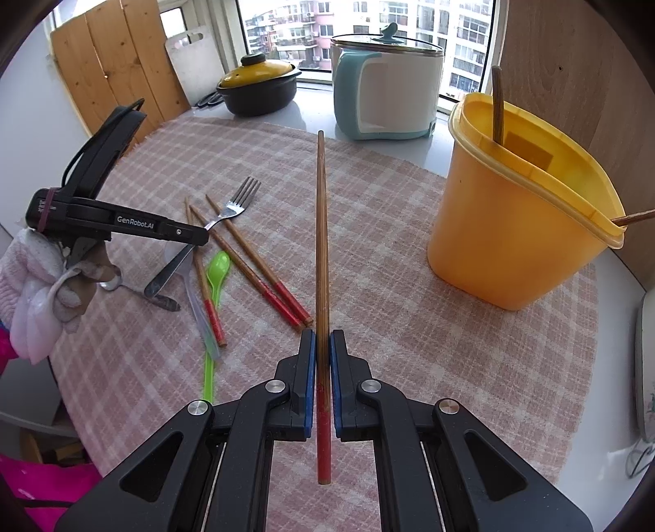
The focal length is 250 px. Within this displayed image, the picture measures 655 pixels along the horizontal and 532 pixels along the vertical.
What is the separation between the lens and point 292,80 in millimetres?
371

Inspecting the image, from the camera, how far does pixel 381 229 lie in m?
0.245

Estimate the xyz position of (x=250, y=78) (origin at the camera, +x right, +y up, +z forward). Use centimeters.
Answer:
(-13.0, 34.9, 34.0)

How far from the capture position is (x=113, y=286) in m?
0.235

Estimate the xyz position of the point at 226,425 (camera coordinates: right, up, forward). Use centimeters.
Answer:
(-3.0, -4.8, 6.4)

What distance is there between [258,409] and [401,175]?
29.5 cm

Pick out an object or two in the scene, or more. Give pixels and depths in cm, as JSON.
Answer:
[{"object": "chopsticks", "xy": [260, 260], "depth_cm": 23.5}, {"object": "red-tipped chopstick", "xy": [321, 246], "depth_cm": 15.8}, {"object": "cooker", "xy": [385, 98], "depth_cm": 26.5}, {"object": "bucket", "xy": [512, 229], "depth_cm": 11.9}]

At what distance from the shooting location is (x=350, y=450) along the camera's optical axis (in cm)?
15.0

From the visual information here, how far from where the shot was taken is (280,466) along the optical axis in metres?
0.145

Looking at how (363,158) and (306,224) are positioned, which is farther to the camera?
(363,158)

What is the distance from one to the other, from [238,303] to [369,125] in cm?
28.3

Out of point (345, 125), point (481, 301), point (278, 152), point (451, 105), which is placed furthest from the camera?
point (451, 105)

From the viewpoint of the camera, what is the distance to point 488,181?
107mm

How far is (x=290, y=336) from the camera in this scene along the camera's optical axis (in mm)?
198

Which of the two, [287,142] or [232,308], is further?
[287,142]

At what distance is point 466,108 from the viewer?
13.2 cm

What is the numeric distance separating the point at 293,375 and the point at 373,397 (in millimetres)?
31

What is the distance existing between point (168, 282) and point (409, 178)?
0.999 ft
